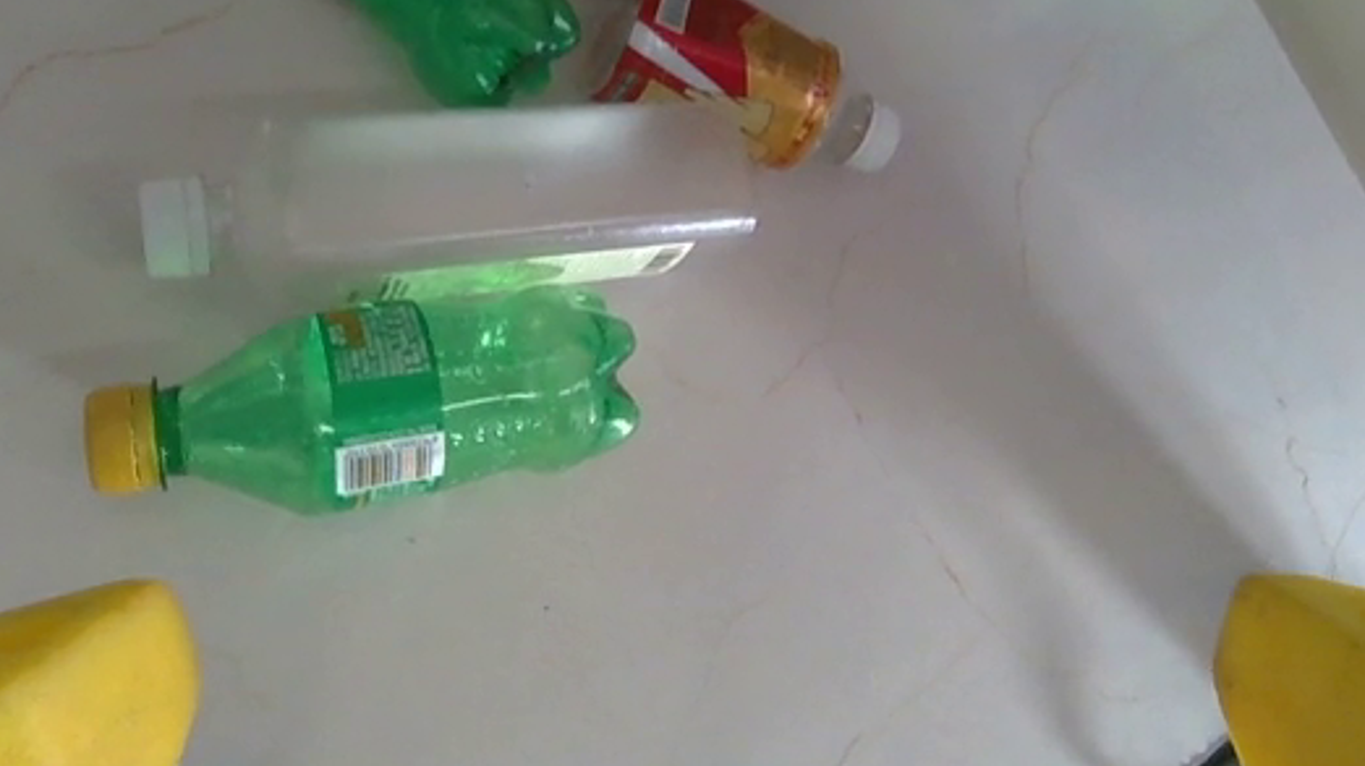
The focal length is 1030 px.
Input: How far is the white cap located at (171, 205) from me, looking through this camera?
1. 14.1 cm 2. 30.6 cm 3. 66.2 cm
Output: 2
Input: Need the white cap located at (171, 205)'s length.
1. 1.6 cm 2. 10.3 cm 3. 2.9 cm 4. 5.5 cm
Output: 3
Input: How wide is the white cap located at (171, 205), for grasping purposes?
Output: 1.9 cm
